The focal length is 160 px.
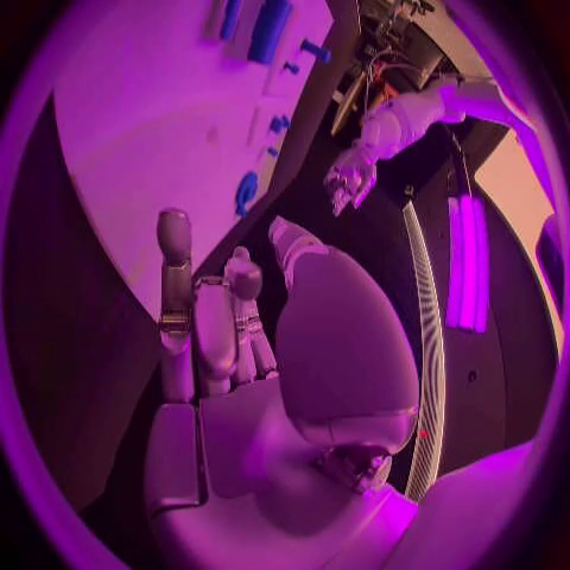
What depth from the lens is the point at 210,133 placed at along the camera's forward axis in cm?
13.1

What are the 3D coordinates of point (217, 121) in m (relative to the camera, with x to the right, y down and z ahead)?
(-0.066, -0.138, 0.128)

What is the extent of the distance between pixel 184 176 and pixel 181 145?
0.100 ft

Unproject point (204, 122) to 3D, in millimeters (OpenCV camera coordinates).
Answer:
(-73, -125, 114)

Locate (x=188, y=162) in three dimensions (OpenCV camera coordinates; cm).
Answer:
(-9.2, -9.9, 12.7)

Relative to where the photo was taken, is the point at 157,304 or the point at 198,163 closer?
the point at 198,163

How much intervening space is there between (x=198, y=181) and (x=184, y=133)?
0.060 m

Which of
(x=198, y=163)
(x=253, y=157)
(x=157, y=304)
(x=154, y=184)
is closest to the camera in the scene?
(x=154, y=184)

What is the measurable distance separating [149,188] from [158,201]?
0.019 m

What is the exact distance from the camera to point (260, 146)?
253 mm

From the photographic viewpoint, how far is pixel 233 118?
145mm

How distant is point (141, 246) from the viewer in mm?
122

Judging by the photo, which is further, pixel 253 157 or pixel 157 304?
pixel 253 157

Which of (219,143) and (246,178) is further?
(246,178)

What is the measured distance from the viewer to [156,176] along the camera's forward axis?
0.327 ft

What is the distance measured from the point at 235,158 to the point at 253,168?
8.3 cm

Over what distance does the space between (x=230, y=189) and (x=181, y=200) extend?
0.119m

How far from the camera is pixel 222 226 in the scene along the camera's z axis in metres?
0.298

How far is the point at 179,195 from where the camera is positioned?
0.466 ft

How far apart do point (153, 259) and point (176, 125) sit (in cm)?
11.7

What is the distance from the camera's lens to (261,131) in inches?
8.63

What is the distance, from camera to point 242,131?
0.178 meters

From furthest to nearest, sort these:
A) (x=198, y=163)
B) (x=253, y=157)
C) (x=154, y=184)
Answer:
(x=253, y=157) > (x=198, y=163) > (x=154, y=184)
